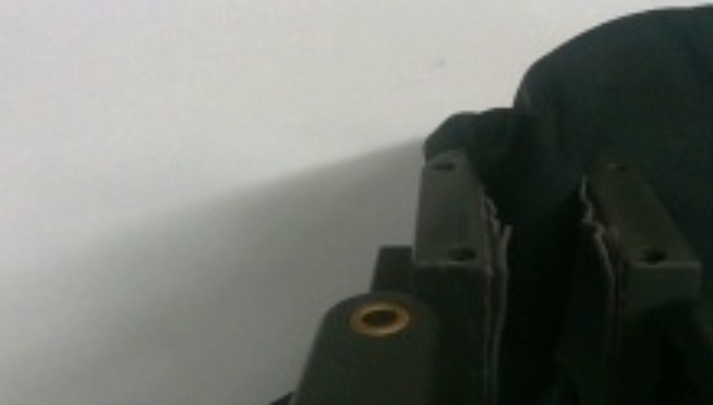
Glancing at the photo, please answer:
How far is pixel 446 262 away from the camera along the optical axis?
0.08m

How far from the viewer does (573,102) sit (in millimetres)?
143

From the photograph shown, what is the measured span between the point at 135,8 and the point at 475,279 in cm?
15.6

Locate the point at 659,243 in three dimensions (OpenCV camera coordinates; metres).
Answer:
(0.035, 0.005, 0.079)

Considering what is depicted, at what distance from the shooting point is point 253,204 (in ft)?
0.58

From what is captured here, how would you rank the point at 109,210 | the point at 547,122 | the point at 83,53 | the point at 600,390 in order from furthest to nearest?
the point at 83,53, the point at 109,210, the point at 547,122, the point at 600,390

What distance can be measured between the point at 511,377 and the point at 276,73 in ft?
0.43

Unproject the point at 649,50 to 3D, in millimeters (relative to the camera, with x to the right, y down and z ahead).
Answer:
(69, -36, 158)

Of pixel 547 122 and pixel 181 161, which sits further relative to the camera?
pixel 181 161

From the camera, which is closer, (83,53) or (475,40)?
(83,53)

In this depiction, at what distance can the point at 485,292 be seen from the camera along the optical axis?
0.258 ft

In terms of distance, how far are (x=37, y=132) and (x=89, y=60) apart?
0.03m

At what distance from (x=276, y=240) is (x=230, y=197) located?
0.61 inches

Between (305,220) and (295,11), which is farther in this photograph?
(295,11)

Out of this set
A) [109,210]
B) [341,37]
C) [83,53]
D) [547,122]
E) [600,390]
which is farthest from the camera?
[341,37]

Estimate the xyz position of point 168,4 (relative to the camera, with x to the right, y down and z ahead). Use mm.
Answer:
(-52, -56, 206)

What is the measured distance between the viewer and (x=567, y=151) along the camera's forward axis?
0.404ft

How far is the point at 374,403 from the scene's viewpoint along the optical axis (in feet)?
0.20

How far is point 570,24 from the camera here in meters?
0.27

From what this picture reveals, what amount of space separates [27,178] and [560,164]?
0.381ft

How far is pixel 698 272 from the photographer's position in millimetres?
74

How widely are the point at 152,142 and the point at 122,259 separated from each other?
3.3 cm

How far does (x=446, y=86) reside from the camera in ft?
0.73
